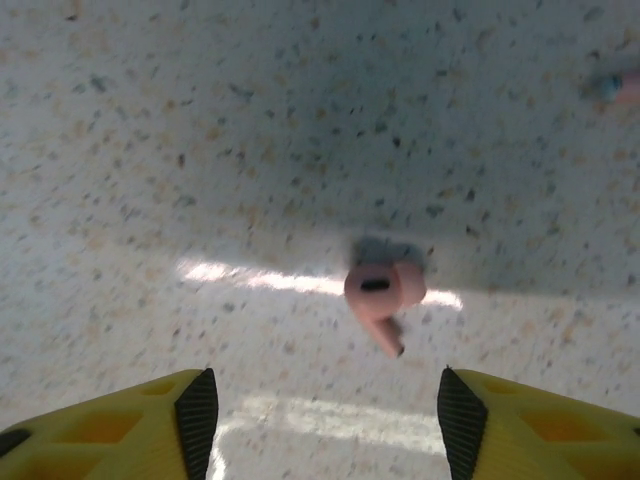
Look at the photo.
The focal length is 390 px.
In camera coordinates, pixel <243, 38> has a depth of 9.6 centimetres.
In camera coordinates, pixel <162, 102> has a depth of 10.5 centimetres.
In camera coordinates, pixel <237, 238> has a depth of 11.7 centimetres.
